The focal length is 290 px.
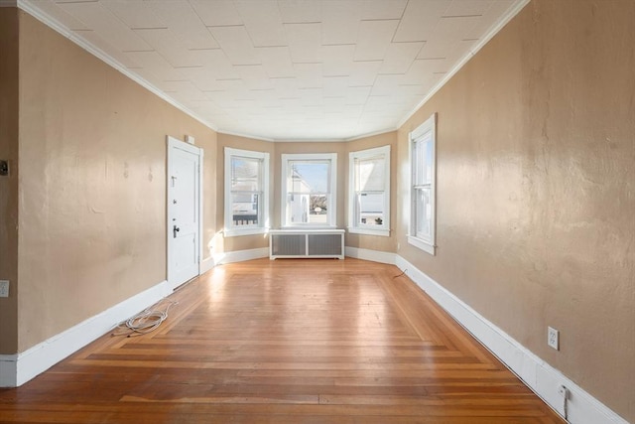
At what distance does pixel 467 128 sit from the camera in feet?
9.18

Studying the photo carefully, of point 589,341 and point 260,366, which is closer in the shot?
point 589,341

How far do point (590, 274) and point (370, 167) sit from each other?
4.69 m

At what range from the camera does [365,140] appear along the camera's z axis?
19.6ft

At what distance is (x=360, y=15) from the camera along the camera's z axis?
2154 mm

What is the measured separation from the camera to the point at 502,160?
225 cm

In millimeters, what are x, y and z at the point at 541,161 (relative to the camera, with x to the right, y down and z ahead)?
(1418, -321, 1849)

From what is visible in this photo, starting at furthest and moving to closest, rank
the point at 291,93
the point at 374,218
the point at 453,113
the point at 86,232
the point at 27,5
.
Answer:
the point at 374,218 > the point at 291,93 > the point at 453,113 > the point at 86,232 > the point at 27,5

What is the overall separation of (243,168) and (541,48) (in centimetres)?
511

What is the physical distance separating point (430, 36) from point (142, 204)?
338cm

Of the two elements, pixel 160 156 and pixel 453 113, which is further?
pixel 160 156

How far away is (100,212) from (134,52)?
1.51 m

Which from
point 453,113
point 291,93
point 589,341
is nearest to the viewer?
point 589,341

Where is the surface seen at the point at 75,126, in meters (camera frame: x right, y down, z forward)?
(-2.02, -0.71, 2.44)

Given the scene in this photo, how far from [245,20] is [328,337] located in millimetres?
2710

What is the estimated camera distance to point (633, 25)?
1291 mm

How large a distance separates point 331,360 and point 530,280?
1.51 meters

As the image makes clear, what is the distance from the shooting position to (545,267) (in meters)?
1.80

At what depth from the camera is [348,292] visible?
3930 mm

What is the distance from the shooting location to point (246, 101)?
397 cm

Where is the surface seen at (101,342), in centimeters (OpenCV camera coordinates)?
(-191, 115, 258)

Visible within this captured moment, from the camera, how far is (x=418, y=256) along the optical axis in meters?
4.27

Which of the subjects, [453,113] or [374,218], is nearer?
[453,113]
